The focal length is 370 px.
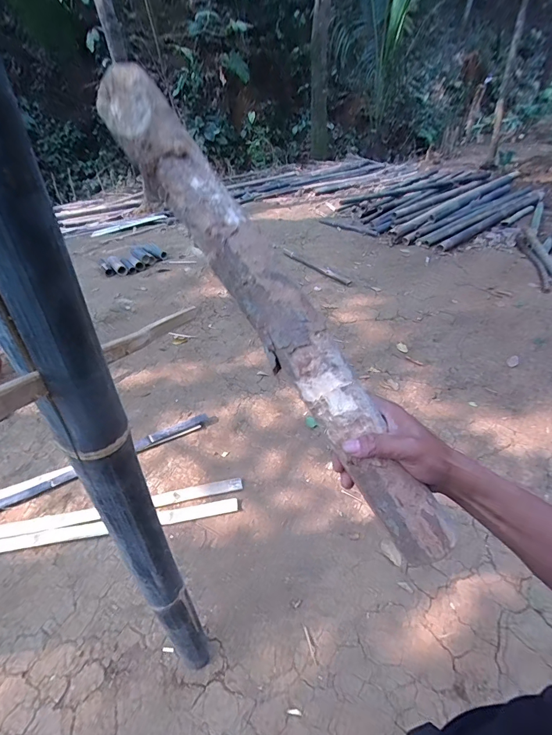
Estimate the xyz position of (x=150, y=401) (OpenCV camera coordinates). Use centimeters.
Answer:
(-71.4, 19.4, 208.6)

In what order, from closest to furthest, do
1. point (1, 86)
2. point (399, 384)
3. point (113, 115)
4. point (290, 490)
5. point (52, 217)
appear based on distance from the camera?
point (1, 86), point (52, 217), point (113, 115), point (290, 490), point (399, 384)

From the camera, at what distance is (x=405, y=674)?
1129mm

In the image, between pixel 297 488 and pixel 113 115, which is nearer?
pixel 113 115

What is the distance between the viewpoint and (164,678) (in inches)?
45.90

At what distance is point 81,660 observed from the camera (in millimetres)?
1205

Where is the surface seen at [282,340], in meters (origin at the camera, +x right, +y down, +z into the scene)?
(0.006, -0.026, 0.359)

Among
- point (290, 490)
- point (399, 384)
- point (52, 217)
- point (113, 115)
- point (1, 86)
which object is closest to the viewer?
point (1, 86)

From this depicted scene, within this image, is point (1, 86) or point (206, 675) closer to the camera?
point (1, 86)

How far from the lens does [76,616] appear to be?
4.273 feet

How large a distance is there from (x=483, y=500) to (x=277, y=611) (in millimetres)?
1202

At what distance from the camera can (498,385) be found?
2069 mm

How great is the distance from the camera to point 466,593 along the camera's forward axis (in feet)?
4.239

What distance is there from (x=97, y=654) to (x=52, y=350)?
51.80 inches

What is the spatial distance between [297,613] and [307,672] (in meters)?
0.166

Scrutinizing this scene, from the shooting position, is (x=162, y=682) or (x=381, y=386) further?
(x=381, y=386)

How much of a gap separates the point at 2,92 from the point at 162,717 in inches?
59.26

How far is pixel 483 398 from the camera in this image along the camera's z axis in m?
2.011

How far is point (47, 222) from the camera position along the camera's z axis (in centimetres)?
35.2

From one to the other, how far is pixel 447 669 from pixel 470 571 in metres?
0.331

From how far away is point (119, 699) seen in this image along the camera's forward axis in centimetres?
112.9

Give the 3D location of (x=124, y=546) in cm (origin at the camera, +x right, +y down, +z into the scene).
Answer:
(-27.7, 32.8, 66.9)

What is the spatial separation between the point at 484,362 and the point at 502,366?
0.093 metres
